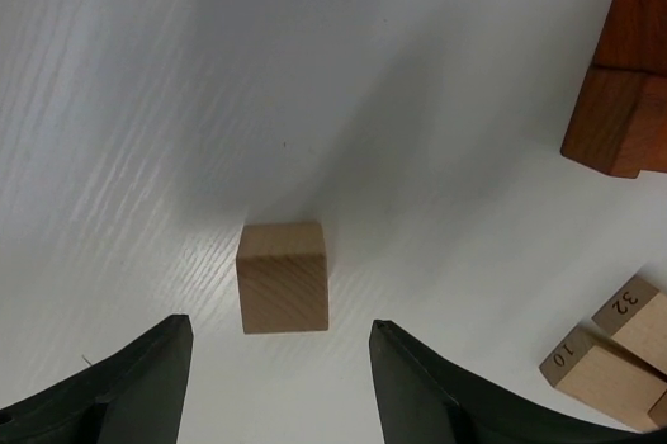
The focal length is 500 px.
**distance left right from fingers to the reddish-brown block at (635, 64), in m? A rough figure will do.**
0.11 meters right

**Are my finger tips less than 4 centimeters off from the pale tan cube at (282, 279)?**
yep

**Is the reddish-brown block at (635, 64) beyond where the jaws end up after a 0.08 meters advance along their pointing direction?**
nope

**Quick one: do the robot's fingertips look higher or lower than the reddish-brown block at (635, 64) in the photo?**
lower

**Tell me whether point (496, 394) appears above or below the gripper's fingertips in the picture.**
below

